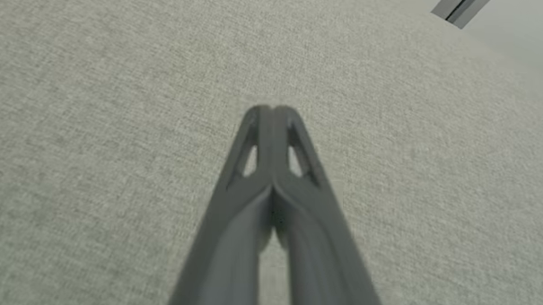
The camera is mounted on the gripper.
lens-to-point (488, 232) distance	9 inches.
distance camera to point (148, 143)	7 inches.
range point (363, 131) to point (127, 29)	5 inches.
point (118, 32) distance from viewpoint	8 inches.
